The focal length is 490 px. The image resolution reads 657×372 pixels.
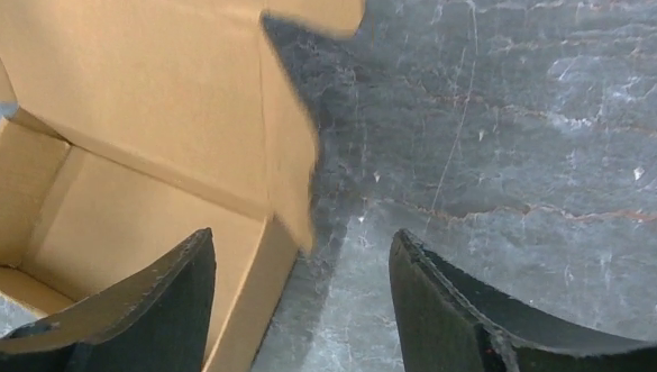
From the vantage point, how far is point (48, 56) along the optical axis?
228mm

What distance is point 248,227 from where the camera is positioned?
27.6 cm

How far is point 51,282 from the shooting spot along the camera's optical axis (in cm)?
30.4

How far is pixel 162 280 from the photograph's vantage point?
9.9 cm

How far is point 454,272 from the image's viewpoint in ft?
0.35

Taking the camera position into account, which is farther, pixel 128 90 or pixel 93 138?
pixel 93 138

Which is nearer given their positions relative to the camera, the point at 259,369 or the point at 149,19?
the point at 149,19

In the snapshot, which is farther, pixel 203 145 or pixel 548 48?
pixel 548 48

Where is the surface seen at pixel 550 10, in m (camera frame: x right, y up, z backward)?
(0.114, 0.090, -0.254)

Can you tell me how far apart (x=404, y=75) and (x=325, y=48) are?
1.96 inches

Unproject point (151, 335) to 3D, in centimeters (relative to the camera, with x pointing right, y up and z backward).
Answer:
(-3.2, -2.7, -8.6)

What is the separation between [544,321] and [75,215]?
0.30 metres

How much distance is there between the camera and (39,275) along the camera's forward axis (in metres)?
0.31

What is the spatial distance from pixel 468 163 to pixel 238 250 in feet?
0.44

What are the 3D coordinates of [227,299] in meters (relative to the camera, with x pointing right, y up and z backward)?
(-0.058, -0.064, -0.273)

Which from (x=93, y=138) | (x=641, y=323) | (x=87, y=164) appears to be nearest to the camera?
(x=641, y=323)

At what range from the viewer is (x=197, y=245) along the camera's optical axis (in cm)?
12.5

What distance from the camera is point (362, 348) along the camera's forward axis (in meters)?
0.25

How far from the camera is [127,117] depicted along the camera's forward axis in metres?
0.23

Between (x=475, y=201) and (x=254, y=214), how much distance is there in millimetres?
116

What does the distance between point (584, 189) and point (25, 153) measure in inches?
12.46

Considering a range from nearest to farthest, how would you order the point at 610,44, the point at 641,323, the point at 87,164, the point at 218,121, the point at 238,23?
1. the point at 238,23
2. the point at 218,121
3. the point at 641,323
4. the point at 610,44
5. the point at 87,164

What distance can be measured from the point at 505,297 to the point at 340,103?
19.4cm
